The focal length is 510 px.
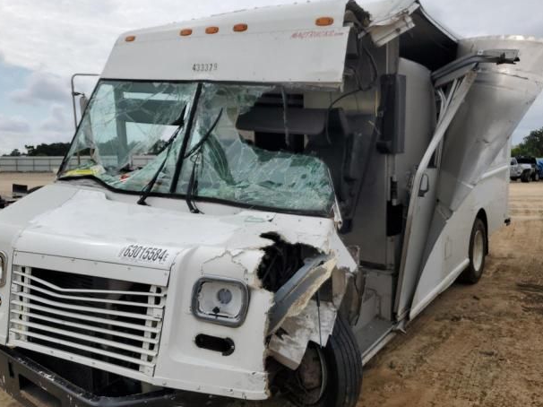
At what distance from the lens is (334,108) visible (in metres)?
4.35

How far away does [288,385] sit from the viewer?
3.46 metres

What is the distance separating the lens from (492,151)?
5050 millimetres

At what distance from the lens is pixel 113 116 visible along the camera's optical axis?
14.3ft

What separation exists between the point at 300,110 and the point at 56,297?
2.29 metres

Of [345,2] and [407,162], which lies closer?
[345,2]

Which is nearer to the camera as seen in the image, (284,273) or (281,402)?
(284,273)

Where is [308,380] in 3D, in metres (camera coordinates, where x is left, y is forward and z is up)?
(-0.25, 3.42, -1.19)

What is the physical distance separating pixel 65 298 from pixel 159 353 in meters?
0.66

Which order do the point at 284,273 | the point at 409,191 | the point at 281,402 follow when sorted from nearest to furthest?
the point at 284,273, the point at 281,402, the point at 409,191

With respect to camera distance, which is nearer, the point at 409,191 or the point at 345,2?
the point at 345,2

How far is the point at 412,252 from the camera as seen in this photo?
474cm

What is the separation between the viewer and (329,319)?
9.83 ft

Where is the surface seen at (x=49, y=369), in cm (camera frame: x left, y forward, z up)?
(134, 310, -100)

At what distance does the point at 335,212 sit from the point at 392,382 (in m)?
1.86

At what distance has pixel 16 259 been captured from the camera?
3.00 m

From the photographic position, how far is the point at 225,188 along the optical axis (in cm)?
354

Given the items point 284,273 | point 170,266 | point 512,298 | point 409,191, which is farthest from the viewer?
point 512,298

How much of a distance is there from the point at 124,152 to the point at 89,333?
1.83 m

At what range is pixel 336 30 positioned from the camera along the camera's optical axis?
11.5 ft

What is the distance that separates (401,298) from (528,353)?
1.36 meters

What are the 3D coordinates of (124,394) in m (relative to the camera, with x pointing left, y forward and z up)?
(0.85, 2.97, -1.11)

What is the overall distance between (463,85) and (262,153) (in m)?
2.11
